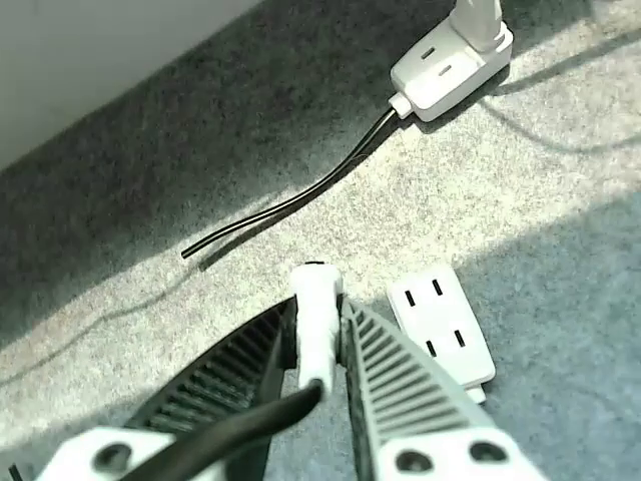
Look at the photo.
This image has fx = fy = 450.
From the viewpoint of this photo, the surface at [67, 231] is 266 millimeters away.
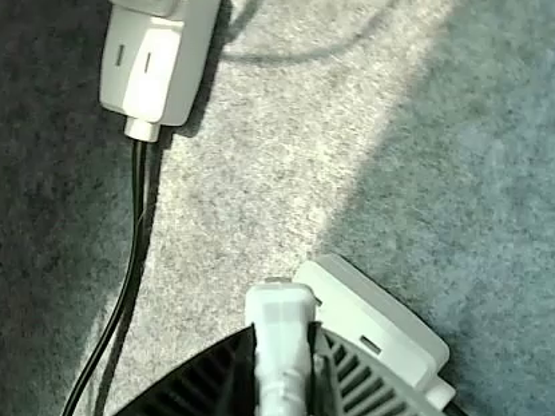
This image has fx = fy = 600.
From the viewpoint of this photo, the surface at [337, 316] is 169 millimeters away.
